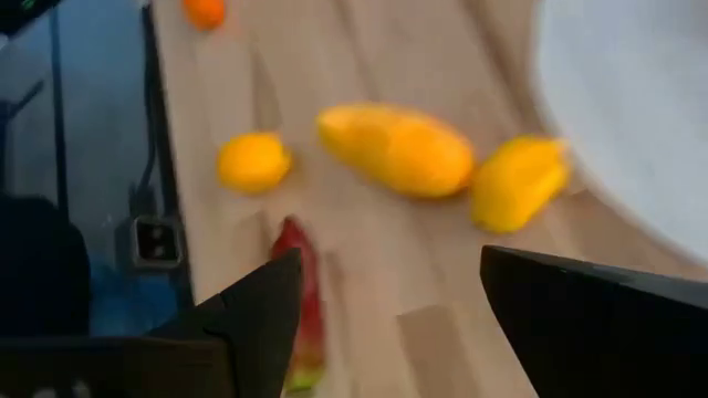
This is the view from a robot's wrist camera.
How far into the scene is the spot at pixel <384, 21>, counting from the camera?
12.5 in.
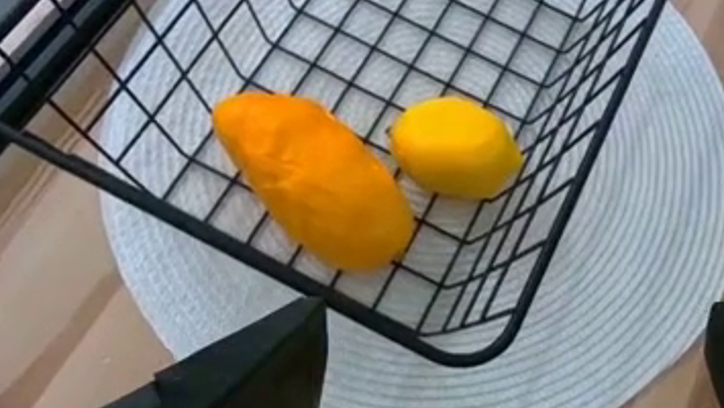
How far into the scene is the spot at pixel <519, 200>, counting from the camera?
14.5 in.
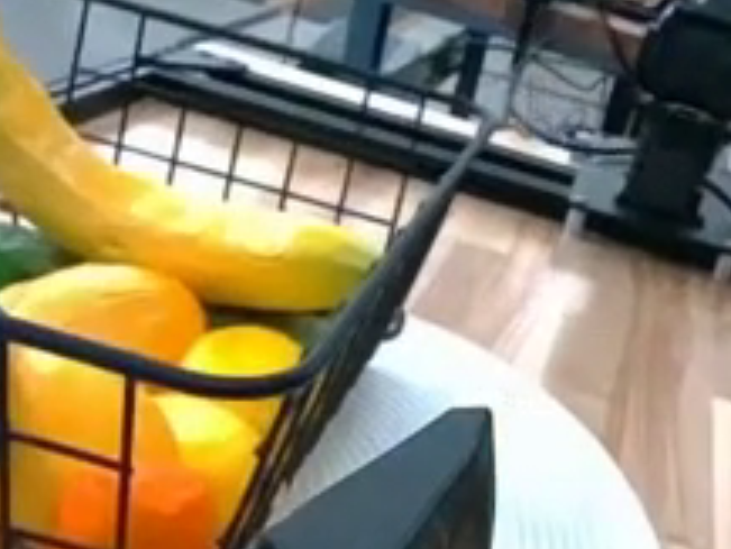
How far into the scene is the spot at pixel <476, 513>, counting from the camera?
3.7 in.
